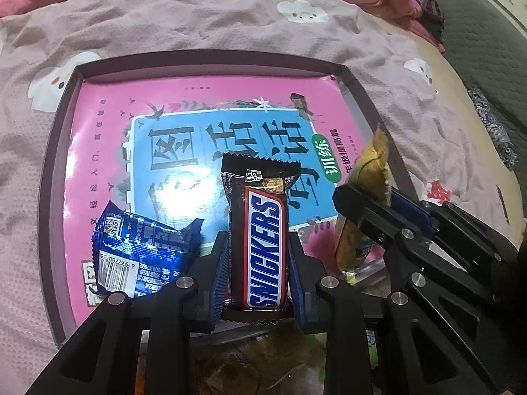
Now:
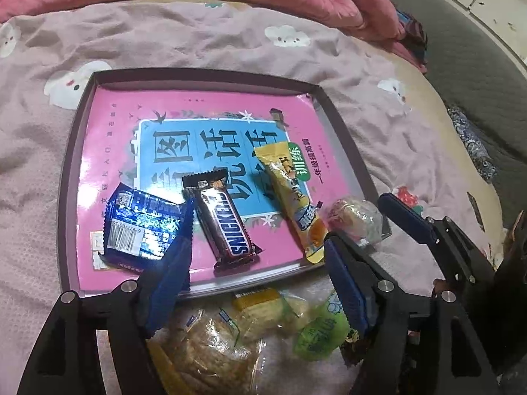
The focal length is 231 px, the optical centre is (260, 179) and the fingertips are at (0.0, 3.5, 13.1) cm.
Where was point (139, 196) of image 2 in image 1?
[130, 221]
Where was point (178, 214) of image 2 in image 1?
[180, 243]
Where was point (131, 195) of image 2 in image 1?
[120, 220]
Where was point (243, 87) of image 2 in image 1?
[257, 69]
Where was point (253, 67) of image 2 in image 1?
[266, 45]
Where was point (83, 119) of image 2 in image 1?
[65, 122]
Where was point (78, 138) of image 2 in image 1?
[60, 146]
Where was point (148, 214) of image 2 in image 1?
[142, 244]
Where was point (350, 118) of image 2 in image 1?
[381, 103]
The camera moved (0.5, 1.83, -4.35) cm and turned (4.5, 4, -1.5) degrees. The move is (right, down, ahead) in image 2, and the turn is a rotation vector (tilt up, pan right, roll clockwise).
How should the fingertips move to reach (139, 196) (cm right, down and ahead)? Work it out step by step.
Match in image 1: (130, 221)
Lens distortion: significant, but it mostly cancels in the depth
With the camera's turn undone = (130, 221) rotated by (-4.5, -4, 1.5) degrees = (104, 238)
Parallax in y = 238 - 196 = 42 px
Pixels from centre = 238 - 179 = 59 px
Depth = (focal length * move down - pixels from centre * move ahead) / parallax = (231 * 1.83 - 59 * (-4.35)) / 42 = (422.73 - (-256.65)) / 42 = 679.38 / 42 = 16.2 cm
Right of the camera ≈ -9.4 cm
Down from the camera ≈ 1.4 cm
From the fingertips = (right, down, depth) - fingertips = (-9.4, 1.4, 16.2) - (0.0, 3.5, 13.1) = (-9.4, -2.1, 3.1) cm
Between the fingers? no
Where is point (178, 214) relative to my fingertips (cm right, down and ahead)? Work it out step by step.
Match in image 1: (180, 243)
Lens distortion: small
With the camera's turn undone = (180, 243) rotated by (-4.5, -4, 1.5) degrees = (157, 263)
Parallax in y = 263 - 214 = 49 px
Pixels from centre = 263 - 179 = 84 px
Depth = (focal length * move down - pixels from centre * move ahead) / parallax = (231 * 1.83 - 84 * (-4.35)) / 49 = (422.73 - (-365.4)) / 49 = 788.13 / 49 = 16.1 cm
Right of the camera ≈ -6.0 cm
Down from the camera ≈ 2.6 cm
From the fingertips = (right, down, depth) - fingertips = (-6.0, 2.6, 16.1) - (0.0, 3.5, 13.1) = (-6.0, -0.9, 3.0) cm
Between the fingers? no
